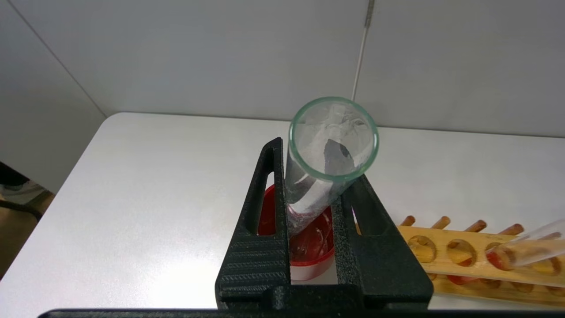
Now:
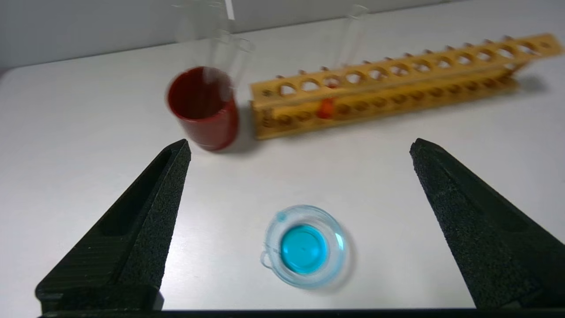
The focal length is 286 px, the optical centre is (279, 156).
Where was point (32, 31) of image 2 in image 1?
[147, 85]
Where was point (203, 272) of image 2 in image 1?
out of view
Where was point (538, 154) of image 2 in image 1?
out of view
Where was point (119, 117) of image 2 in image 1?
[196, 194]
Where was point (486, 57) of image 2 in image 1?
out of view
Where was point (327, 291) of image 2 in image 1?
out of view
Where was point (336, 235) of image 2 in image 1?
out of view
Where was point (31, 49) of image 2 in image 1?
[140, 99]
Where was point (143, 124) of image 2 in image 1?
[218, 212]
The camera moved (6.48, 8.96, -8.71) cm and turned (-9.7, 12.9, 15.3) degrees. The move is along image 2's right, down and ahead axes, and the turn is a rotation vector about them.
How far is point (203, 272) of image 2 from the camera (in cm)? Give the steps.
Match in image 1: out of view, so can't triangulate
Depth ≈ 34.0 cm
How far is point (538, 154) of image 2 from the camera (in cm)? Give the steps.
Match in image 1: out of view, so can't triangulate
Depth ≈ 40.8 cm
